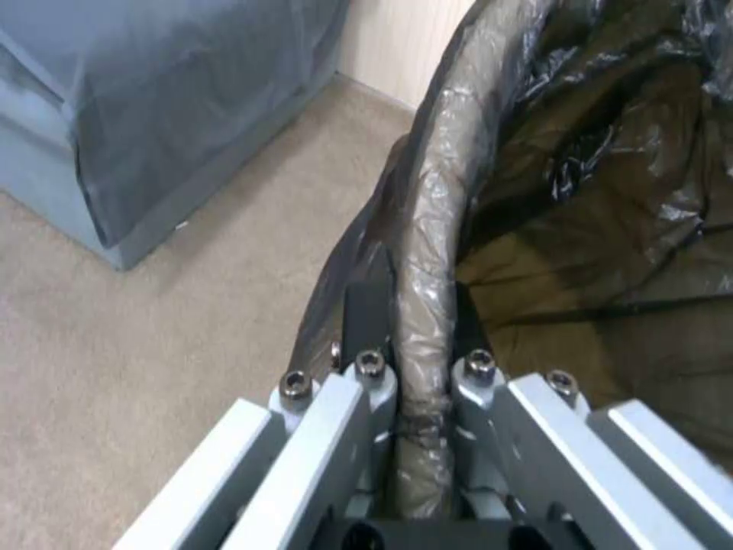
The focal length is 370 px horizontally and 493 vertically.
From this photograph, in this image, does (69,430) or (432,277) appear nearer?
(432,277)

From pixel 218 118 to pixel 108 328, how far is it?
0.299 m

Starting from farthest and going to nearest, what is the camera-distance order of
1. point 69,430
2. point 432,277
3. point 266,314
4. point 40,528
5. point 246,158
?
point 246,158 → point 266,314 → point 69,430 → point 40,528 → point 432,277

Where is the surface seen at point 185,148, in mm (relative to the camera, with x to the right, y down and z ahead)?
(-276, -147, 566)

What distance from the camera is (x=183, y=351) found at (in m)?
0.561

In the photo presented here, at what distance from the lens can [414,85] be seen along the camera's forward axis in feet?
3.473

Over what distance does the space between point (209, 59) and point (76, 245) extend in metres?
0.333

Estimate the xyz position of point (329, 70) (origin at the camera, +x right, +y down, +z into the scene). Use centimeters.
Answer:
(-9.9, -42.8, 102.7)

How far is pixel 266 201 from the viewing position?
0.770 metres

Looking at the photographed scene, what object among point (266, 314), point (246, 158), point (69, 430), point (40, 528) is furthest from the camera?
point (246, 158)

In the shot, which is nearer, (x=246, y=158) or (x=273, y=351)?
(x=273, y=351)

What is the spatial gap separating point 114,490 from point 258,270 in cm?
32.3

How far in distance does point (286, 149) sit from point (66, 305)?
491 mm

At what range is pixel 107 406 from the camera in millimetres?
497

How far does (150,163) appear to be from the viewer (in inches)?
20.20

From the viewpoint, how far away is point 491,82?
12.9cm

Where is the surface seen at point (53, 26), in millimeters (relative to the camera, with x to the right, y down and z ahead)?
(-354, -213, 419)

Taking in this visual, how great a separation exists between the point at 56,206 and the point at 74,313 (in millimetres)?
142

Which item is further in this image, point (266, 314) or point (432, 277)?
point (266, 314)

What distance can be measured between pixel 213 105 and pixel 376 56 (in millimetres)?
607

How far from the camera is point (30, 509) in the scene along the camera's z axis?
423 mm

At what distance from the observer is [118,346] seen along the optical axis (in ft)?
1.791

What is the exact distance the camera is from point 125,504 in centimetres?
44.2
